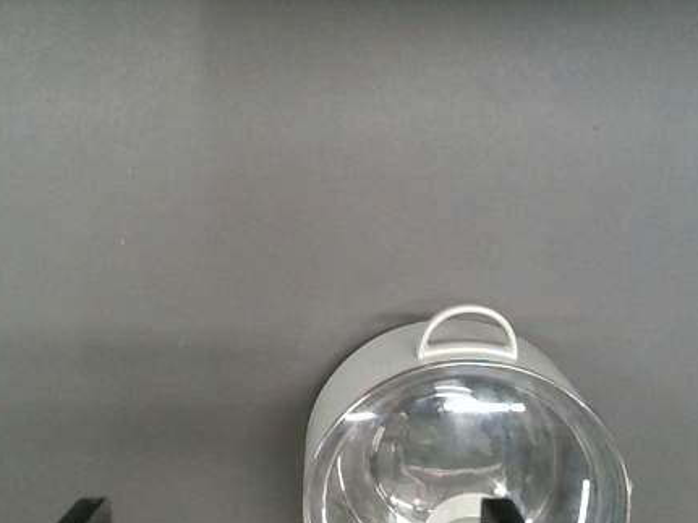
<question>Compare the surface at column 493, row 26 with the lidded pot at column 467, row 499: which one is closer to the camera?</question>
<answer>The lidded pot at column 467, row 499 sits closer.</answer>
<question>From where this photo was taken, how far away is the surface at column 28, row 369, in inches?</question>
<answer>About 22.4 inches from the camera.</answer>
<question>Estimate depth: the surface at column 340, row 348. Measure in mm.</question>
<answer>572 millimetres, roughly.</answer>
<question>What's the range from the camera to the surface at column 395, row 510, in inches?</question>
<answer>21.8 inches.</answer>
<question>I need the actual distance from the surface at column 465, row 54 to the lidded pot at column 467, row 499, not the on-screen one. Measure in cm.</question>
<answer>It comes to 35.7 centimetres.</answer>
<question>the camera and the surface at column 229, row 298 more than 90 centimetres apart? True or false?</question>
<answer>False.</answer>
